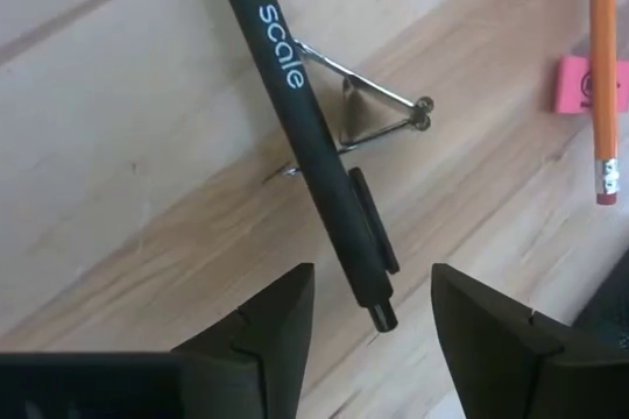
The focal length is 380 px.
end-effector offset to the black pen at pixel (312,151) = left: 0.6 inches, up: 1.5 inches and back: 0.4 inches
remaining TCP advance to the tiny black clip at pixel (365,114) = 0.7 inches
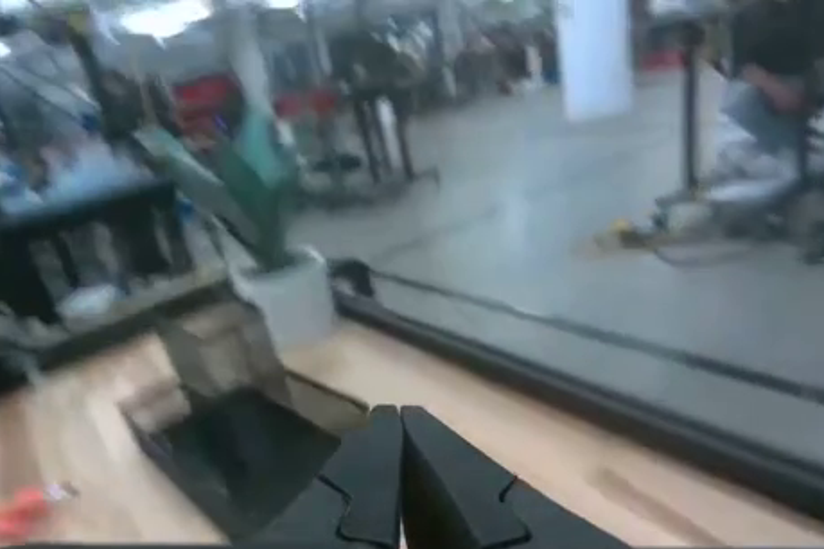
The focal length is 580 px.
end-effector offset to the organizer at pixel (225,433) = left: 3.7 inches, down: 6.2 inches and forward: 10.2 inches
